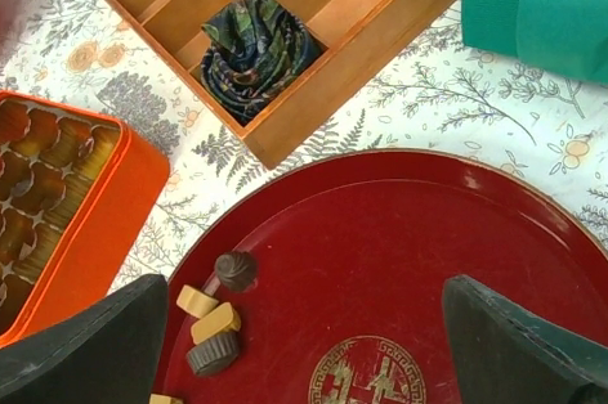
To tow the orange box at (16, 238) further from the centre of the photo, which side of it should the rope be tied to, left or right?
left
In a left-to-right mirrored copy of this picture, which half holds the orange box at (16, 238): left or right?
right
